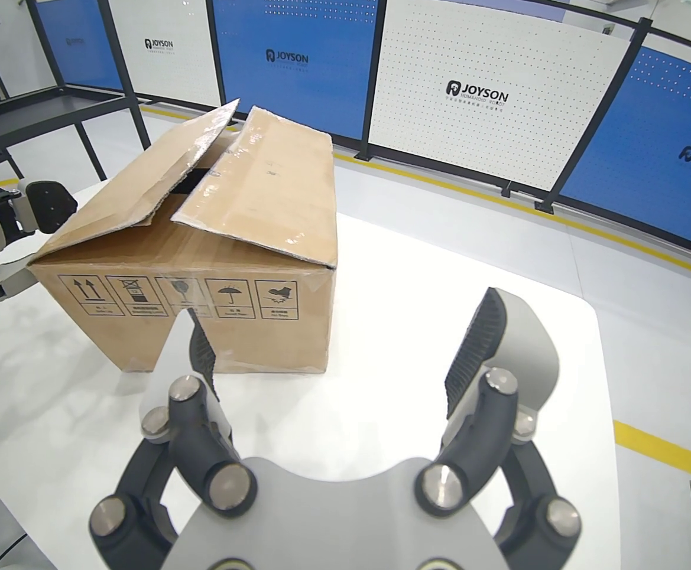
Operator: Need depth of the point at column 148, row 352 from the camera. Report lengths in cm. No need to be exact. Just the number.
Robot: 29
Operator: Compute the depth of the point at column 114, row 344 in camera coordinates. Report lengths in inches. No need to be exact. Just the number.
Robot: 11
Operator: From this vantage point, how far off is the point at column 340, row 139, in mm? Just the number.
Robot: 2491
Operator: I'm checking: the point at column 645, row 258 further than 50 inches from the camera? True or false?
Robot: True.
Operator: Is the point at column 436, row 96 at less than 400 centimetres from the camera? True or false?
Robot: True.
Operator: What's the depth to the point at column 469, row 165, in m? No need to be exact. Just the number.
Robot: 2.21
